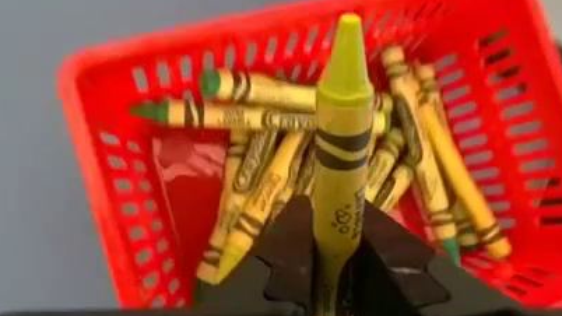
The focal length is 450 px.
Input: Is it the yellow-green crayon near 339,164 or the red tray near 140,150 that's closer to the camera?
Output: the yellow-green crayon
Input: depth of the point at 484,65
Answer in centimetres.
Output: 17.1 centimetres
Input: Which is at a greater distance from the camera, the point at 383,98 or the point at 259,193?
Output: the point at 383,98
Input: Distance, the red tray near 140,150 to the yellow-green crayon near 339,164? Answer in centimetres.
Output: 10.1 centimetres
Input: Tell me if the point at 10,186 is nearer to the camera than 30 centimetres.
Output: yes
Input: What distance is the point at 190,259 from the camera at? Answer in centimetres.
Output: 16.8 centimetres
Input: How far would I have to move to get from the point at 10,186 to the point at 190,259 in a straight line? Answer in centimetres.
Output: 6.9 centimetres
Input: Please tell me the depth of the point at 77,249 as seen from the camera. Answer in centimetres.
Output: 16.3 centimetres
